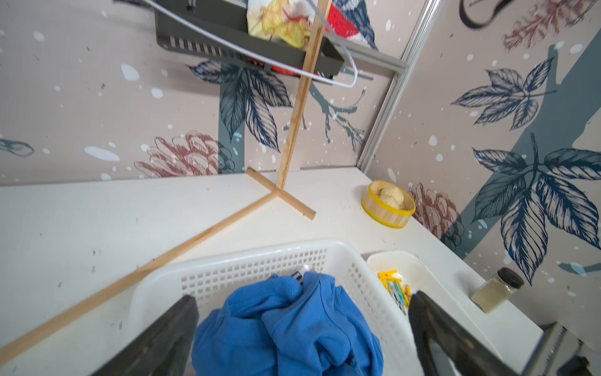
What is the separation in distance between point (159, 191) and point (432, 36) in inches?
38.58

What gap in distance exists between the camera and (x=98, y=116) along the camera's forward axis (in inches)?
19.43

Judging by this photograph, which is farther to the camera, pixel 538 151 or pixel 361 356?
pixel 538 151

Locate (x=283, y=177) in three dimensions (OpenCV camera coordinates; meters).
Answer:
(-0.046, -0.017, 0.620)

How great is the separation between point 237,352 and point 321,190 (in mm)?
574

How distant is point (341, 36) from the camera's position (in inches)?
26.16

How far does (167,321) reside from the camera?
7.6 cm

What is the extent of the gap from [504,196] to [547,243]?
13.7 centimetres

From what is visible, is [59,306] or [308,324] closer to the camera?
[308,324]

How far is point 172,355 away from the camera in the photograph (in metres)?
0.08

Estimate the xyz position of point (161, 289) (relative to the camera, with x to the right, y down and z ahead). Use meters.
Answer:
(-0.182, 0.131, 0.278)

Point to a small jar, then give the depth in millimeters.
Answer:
(494, 289), 482 millimeters

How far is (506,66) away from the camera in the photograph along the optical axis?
1.907ft

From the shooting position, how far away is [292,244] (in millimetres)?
380

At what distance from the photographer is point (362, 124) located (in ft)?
3.09

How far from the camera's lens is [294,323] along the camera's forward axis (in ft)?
0.70

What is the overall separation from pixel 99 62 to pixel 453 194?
3.367 feet

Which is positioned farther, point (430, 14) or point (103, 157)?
point (430, 14)
